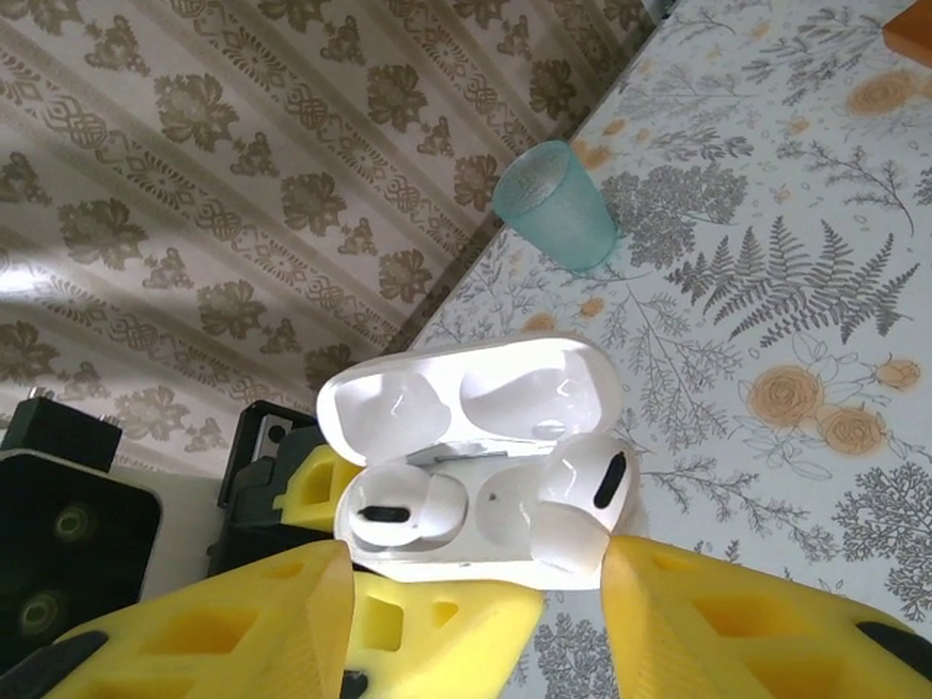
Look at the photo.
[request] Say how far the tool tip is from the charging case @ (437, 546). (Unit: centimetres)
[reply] 1.2
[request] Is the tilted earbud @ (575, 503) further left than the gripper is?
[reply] No.
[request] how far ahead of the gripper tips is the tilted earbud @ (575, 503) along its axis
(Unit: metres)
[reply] 0.007
